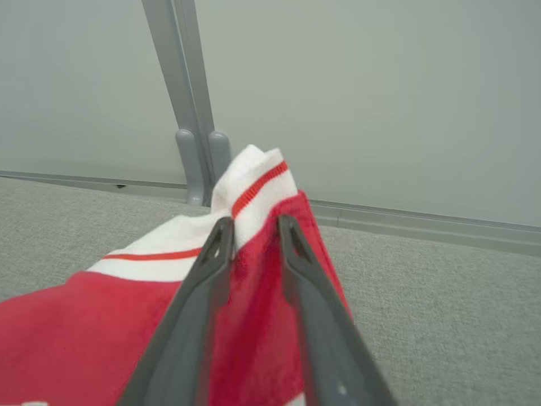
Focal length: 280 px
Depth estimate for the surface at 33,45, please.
16.2 in
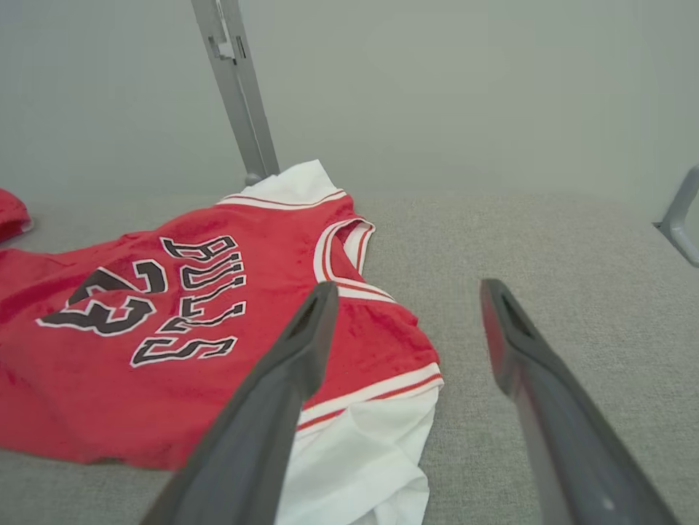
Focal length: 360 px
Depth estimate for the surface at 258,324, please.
11.6 in
